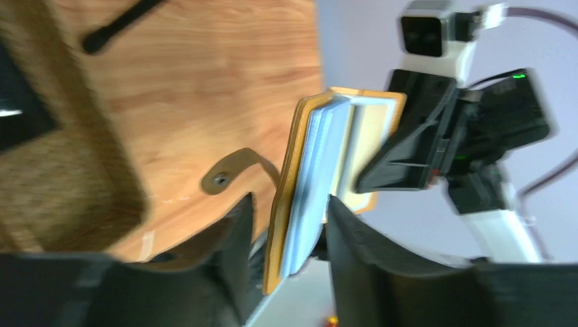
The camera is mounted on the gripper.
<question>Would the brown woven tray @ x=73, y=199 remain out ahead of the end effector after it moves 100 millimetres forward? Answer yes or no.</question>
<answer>no</answer>
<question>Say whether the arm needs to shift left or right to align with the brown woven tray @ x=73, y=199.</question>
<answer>left</answer>
